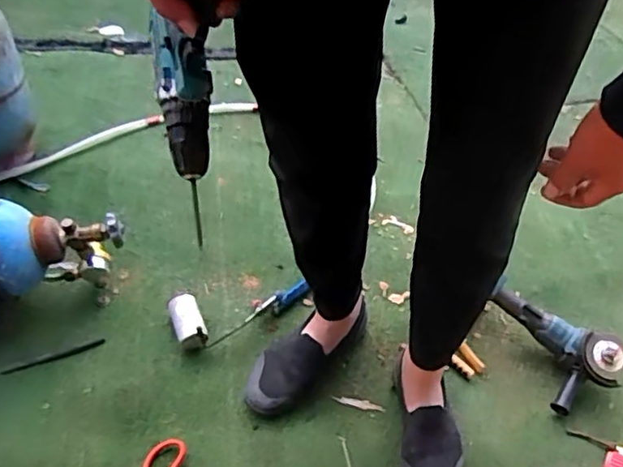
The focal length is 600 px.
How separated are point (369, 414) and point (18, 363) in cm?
59.9

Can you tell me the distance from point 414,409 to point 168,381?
0.421 metres

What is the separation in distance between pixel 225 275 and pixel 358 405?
0.371 meters

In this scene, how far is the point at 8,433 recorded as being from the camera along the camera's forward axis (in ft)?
3.157

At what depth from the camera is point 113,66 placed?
5.300 ft

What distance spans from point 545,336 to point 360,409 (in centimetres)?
37.8

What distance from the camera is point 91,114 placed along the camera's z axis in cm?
147.7

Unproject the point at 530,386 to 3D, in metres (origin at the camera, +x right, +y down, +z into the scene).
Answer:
(0.415, 0.291, 1.091)

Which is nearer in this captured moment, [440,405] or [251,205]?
[440,405]

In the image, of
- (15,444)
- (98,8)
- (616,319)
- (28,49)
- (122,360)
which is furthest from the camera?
(98,8)

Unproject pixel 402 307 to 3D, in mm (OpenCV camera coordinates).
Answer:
(182, 149, 1177)

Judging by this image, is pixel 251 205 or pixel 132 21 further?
pixel 132 21

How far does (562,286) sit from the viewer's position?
123.0 cm

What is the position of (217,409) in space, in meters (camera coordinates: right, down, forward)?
(-0.157, 0.302, 1.014)

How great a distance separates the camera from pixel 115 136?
1.410 m

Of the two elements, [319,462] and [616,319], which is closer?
[319,462]

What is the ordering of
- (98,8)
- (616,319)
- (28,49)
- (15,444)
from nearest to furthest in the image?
(15,444), (616,319), (28,49), (98,8)

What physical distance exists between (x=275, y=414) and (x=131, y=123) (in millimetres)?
780

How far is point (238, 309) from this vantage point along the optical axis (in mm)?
1156

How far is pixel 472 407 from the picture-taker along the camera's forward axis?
3.470 ft

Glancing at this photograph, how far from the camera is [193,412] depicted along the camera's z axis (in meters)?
1.004

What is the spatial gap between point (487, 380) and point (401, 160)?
67.6 cm

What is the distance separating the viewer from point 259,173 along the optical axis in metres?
1.382
